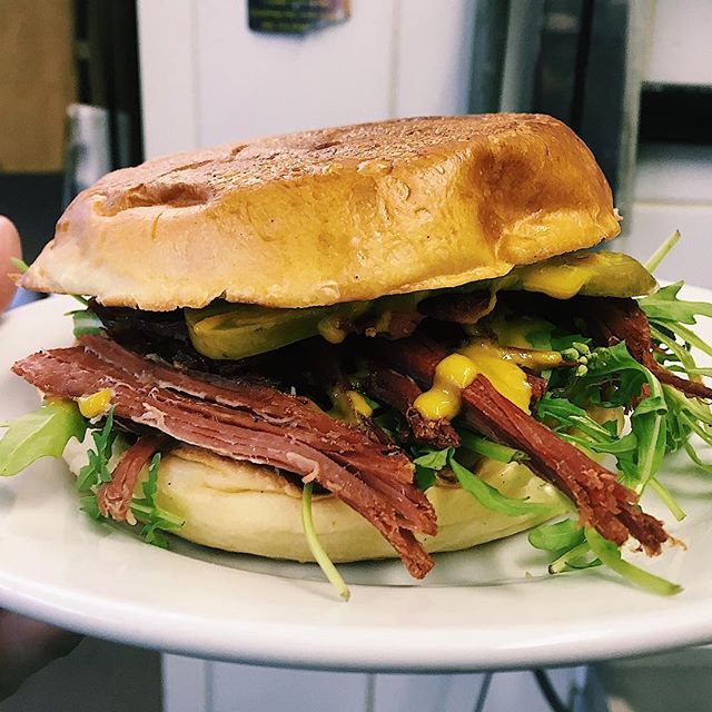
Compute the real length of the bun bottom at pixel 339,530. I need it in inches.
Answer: 3.7
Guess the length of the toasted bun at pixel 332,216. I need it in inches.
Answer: 4.4
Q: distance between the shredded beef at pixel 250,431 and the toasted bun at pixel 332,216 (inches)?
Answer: 1.7
